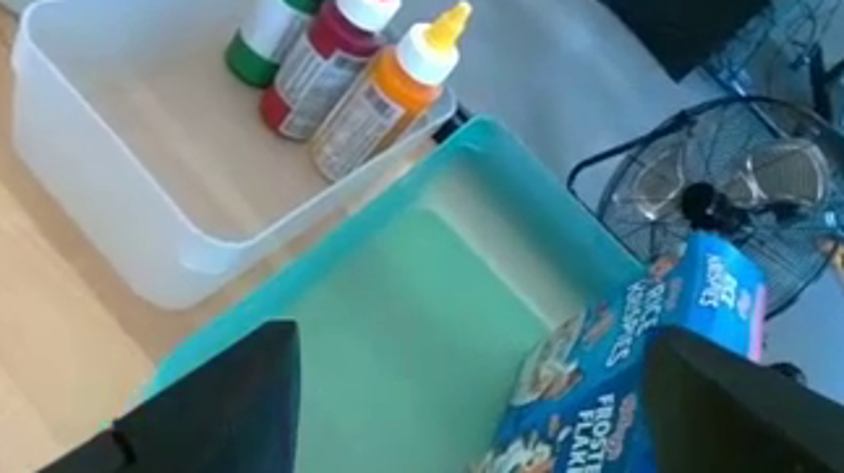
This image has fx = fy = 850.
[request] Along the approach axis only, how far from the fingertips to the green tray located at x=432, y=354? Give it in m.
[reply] 0.28 metres
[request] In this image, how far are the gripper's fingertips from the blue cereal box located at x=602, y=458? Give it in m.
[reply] 0.20 metres
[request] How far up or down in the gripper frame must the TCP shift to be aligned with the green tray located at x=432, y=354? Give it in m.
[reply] down 0.16 metres
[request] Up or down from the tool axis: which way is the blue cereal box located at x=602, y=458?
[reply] down
